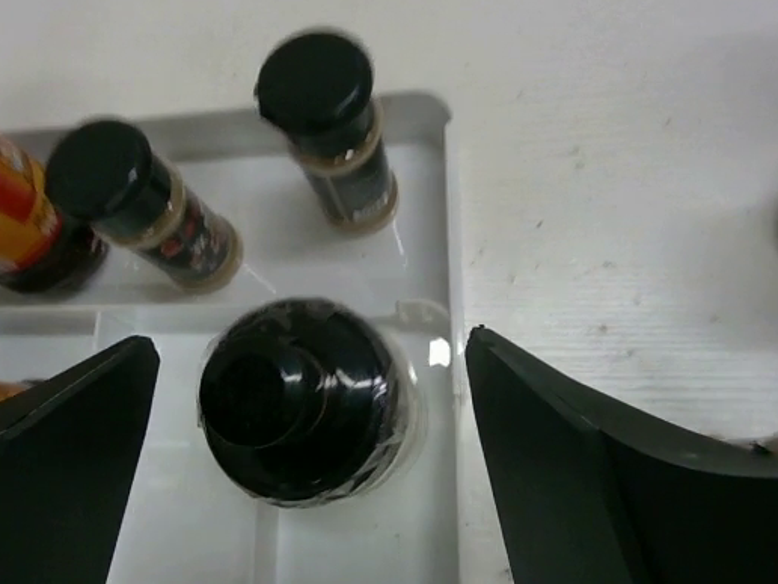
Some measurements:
How far is the black-lidded bottle near <302, 397> from the end effector fingertips?
20 mm.

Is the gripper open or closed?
It's open

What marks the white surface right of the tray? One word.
Specks

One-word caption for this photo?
Condiments

